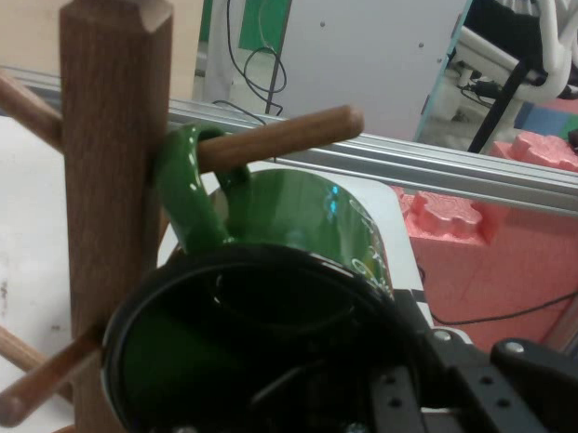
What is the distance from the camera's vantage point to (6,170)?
609mm

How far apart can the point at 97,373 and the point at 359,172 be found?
761mm

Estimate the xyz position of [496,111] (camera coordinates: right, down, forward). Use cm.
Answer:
(59.3, -30.0, 161.8)

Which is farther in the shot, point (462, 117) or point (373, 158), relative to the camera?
point (462, 117)

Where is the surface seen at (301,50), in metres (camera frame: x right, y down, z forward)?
(0.023, -0.316, 1.072)

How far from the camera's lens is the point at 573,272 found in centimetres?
118.1

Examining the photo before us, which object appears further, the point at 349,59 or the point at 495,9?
the point at 495,9

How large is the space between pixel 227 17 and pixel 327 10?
18.2 cm

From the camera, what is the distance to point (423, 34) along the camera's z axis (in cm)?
105.0

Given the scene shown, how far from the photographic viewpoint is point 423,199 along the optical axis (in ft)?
3.772

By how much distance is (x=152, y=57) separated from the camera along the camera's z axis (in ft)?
0.486

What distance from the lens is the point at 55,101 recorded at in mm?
870

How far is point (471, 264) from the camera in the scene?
3.789 ft

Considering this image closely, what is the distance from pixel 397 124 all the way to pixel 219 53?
386mm

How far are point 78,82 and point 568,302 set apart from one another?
1311 mm

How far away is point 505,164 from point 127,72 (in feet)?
3.080

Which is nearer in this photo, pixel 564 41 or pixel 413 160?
pixel 413 160

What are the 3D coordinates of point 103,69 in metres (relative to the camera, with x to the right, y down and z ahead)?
(-0.047, -0.038, 0.144)

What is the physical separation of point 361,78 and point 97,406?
964mm

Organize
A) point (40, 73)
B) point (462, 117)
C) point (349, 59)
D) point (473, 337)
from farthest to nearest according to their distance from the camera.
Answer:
point (462, 117), point (473, 337), point (349, 59), point (40, 73)

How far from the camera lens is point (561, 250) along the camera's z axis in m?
1.138

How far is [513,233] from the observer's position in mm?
1108

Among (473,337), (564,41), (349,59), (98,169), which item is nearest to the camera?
(98,169)
